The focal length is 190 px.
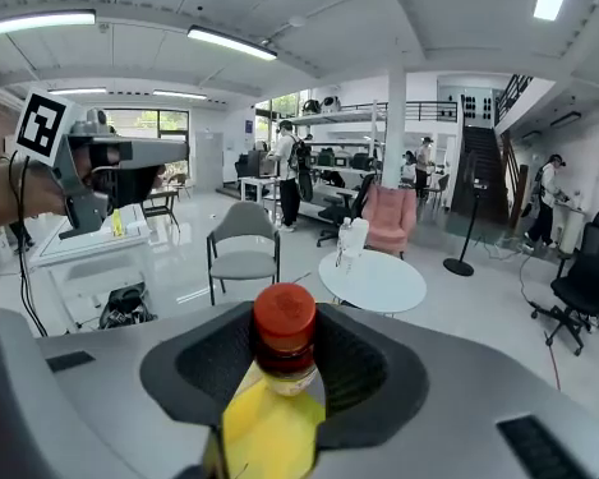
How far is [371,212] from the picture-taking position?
2307mm

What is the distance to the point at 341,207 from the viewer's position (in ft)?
8.543

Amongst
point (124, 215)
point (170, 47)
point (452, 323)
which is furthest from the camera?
point (170, 47)

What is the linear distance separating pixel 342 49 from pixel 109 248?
357.0 centimetres

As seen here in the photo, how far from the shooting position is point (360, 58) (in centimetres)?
226.3

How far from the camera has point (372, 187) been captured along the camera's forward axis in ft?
8.153

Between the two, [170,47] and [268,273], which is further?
[170,47]

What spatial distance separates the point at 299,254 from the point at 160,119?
5882 millimetres

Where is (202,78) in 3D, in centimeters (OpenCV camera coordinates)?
(-209.8, -344.4, 303.9)

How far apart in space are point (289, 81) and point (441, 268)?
14.552 ft

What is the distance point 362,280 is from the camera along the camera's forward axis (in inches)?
34.35

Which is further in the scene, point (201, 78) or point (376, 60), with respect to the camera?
point (201, 78)

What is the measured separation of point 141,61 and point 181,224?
10.364ft

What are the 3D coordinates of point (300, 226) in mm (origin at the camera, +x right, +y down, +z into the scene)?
(23, -214, 3282)

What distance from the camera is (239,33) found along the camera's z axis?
65.75 inches

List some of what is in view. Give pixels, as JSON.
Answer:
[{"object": "yellow box", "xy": [266, 445]}, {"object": "bottle", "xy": [285, 337]}]

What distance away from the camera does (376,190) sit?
2481mm

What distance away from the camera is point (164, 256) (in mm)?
2290
